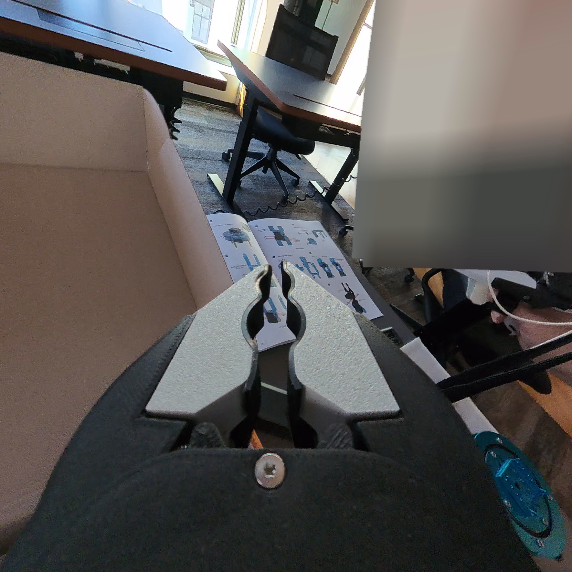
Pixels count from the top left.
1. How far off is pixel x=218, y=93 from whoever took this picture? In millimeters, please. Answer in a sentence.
Pixel x=218, y=93 sits 2822 mm from the camera.
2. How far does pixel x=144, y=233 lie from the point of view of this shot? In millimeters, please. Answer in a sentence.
The range from the camera to pixel x=144, y=233 is 271 mm.
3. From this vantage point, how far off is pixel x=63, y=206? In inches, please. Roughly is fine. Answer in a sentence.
The depth of pixel x=63, y=206 is 10 in.
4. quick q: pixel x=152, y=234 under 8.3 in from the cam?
Nope.
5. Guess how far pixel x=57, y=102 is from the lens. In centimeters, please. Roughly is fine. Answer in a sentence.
The distance from the camera to pixel x=57, y=102 is 23 cm.
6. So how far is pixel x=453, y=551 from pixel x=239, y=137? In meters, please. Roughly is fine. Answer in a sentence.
The actual distance between pixel x=453, y=551 and pixel x=239, y=137 is close to 1.76 m.
